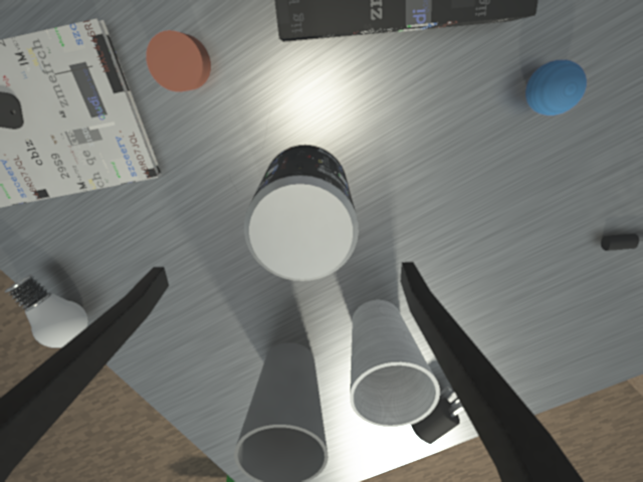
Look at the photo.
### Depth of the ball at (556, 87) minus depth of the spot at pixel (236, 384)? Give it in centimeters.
-16.9

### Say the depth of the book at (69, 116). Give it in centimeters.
30.0

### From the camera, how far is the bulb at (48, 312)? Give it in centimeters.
35.1

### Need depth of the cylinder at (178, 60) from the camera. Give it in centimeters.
27.1

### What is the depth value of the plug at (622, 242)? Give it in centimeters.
35.1

